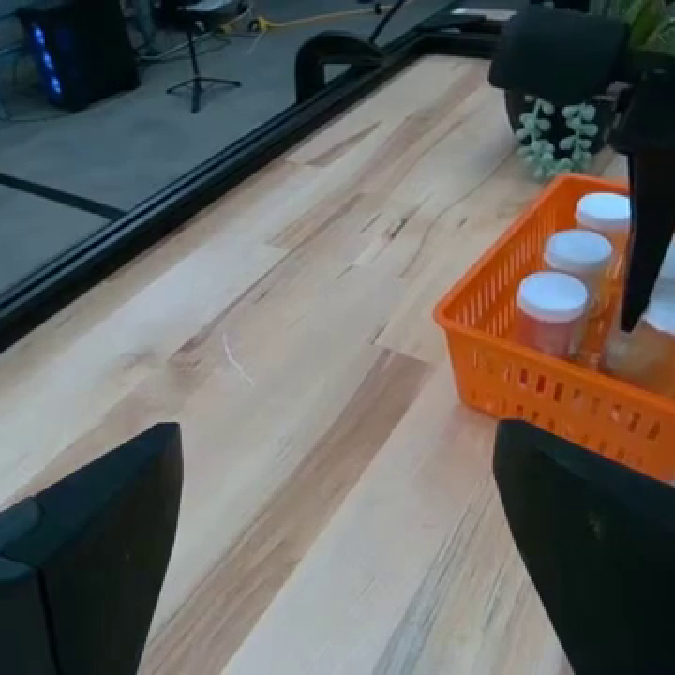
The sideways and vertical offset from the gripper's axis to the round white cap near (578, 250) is 0.116 metres to the right and 0.003 metres up.
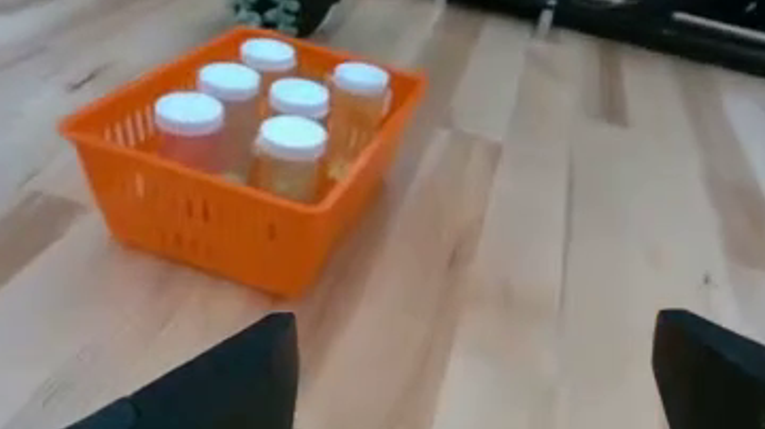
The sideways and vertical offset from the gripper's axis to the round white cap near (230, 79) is 0.096 metres to the left and 0.011 metres up.
